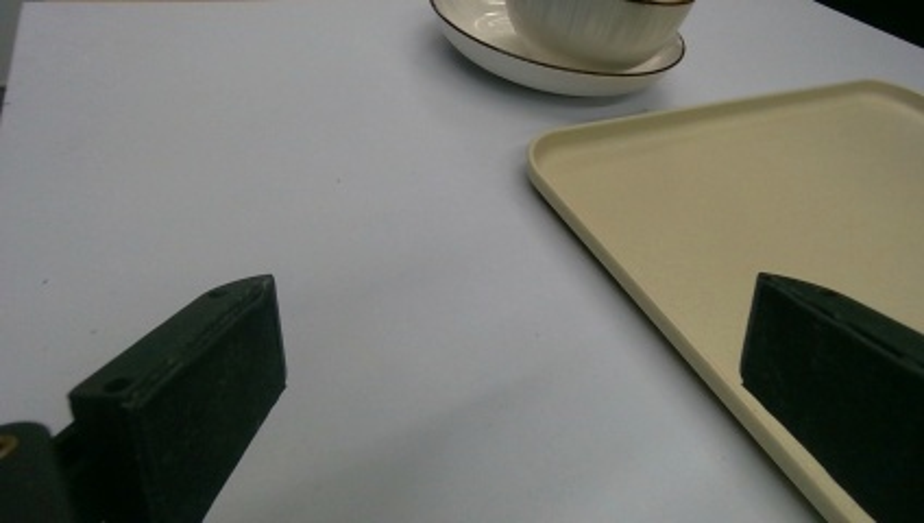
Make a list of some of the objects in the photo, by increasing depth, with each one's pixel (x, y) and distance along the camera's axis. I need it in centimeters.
- beige tray: [685, 210]; 23.9 cm
- white ceramic bowl: [591, 31]; 25.6 cm
- white saucer: [482, 31]; 34.3 cm

